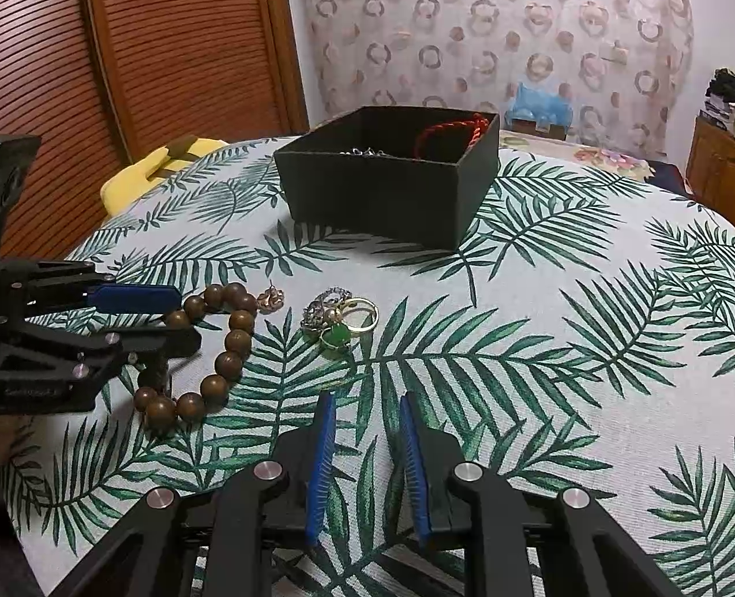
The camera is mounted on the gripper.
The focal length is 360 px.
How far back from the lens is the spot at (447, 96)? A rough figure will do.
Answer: 72 inches
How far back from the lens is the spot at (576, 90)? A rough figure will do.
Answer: 58 inches
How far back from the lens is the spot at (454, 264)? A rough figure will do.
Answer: 8 inches
